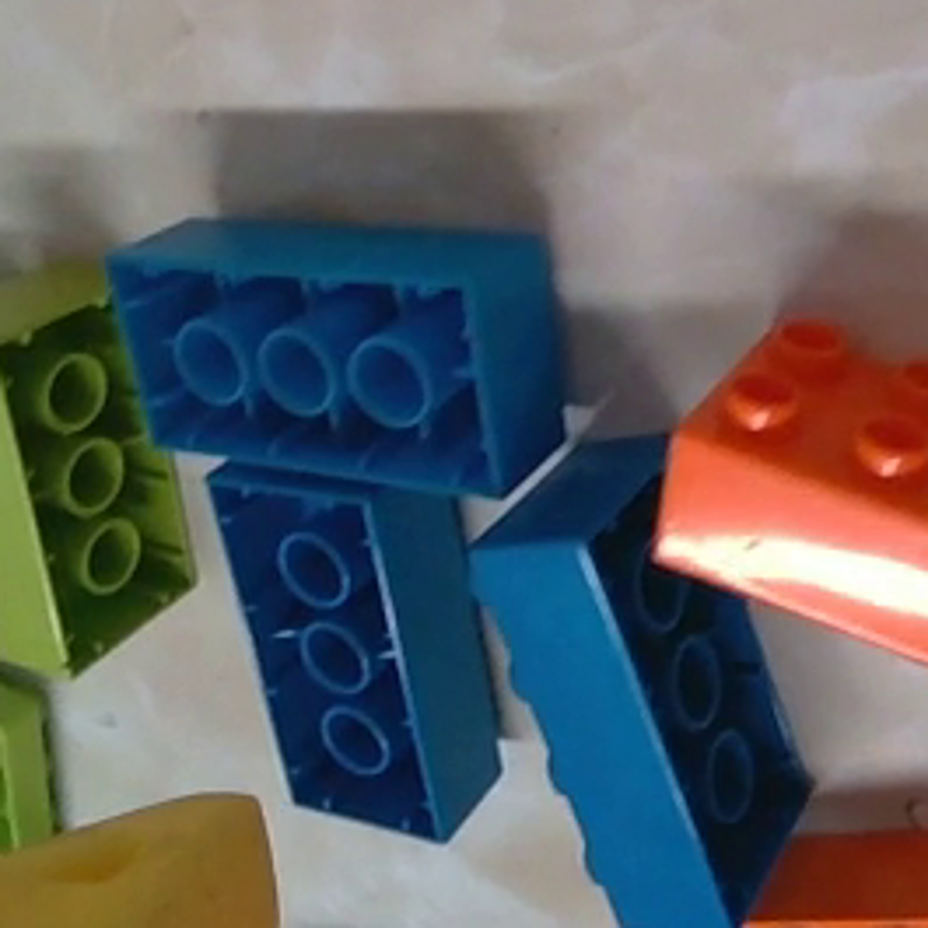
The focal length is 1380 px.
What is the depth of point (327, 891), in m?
0.279
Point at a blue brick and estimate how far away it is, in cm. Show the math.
Pixel: (639, 674)
Edge pixels: (557, 472), (742, 918)
Size in the image = √((742 − 557)² + (918 − 472)²) = 483 px
Actual size ≈ 6.7 cm
Depth = focal length × actual size / size in the image = 1380 × 6.7 / 483 = 19.1 cm
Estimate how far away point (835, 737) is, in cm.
20.7
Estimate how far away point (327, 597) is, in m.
0.212
